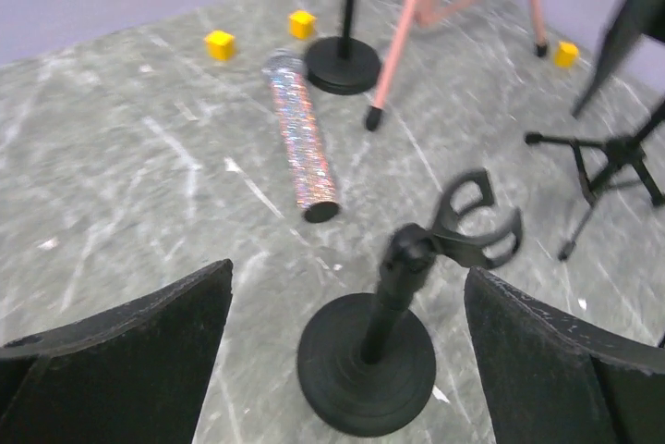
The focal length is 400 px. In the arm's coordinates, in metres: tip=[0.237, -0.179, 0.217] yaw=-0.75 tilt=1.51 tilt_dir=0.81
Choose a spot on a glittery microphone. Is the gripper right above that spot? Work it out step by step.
Glittery microphone: at (284, 67)
Spot straight below the gripper: (321, 392)
Offset right in the picture ≈ -0.068 m
Offset up in the picture ≈ 0.345 m
Picture right, in the arm's axes = (cos(yaw), sin(yaw)) = (cos(-0.75), sin(-0.75)) = (0.732, -0.682)
Picture up, in the arm's axes = (-sin(yaw), cos(yaw)) = (0.682, 0.732)
Move = offset right · picture right + offset up · picture up = -0.068 · (0.732, -0.682) + 0.345 · (0.682, 0.732) = (0.186, 0.299) m
Goal = tip + move = (0.237, -0.179) + (0.186, 0.299) = (0.423, 0.120) m
Length of the move = √(0.186² + 0.299²) = 0.352 m
Lined up (within 0.02 m)? 0.352 ≥ 0.02, so no
